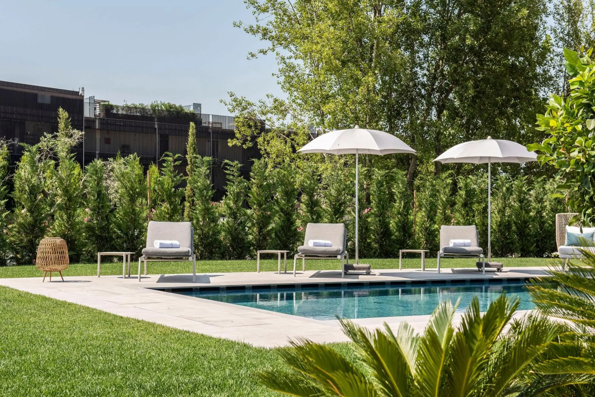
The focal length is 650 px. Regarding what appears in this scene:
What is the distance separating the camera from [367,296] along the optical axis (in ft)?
36.4

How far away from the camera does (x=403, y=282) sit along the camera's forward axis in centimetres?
1240

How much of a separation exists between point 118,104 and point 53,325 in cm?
4517

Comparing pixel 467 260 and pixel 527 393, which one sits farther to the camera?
pixel 467 260

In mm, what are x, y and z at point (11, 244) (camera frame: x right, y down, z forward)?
(-6598, 1069, 14938)

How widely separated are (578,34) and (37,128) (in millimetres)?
34420

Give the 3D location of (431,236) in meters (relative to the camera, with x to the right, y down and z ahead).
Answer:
(3.86, 1.10, 18.61)

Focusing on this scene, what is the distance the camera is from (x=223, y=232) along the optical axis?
17156 mm

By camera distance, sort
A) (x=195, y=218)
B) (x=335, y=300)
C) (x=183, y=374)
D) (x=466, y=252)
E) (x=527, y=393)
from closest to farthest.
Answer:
(x=527, y=393), (x=183, y=374), (x=335, y=300), (x=466, y=252), (x=195, y=218)

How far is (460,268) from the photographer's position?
14.9 metres

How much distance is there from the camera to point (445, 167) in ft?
87.9

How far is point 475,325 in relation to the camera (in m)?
1.96

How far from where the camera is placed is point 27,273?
12.6 metres

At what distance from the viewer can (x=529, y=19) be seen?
2356 cm

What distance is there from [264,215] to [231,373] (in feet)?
41.7

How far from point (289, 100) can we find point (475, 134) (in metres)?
7.61

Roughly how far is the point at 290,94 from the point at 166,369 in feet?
73.4

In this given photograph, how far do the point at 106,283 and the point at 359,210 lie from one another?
8.70 metres

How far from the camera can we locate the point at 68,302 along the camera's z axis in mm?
8266

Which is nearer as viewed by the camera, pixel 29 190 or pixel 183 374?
pixel 183 374

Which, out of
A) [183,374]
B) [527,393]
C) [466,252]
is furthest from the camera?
[466,252]

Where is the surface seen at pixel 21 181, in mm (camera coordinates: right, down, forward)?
(-6492, -398, 15195)
